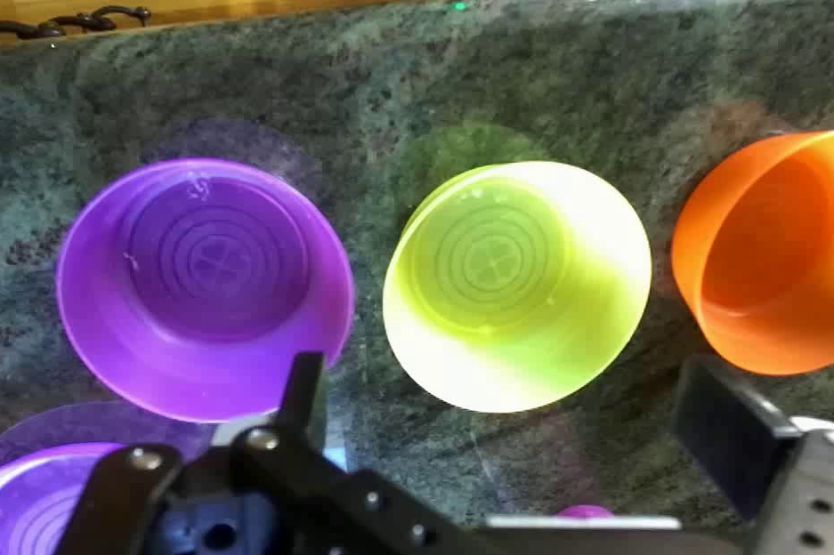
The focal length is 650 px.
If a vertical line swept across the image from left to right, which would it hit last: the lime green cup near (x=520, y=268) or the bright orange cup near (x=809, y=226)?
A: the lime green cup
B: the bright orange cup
B
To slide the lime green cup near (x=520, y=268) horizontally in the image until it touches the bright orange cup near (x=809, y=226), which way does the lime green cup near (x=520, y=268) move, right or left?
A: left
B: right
B
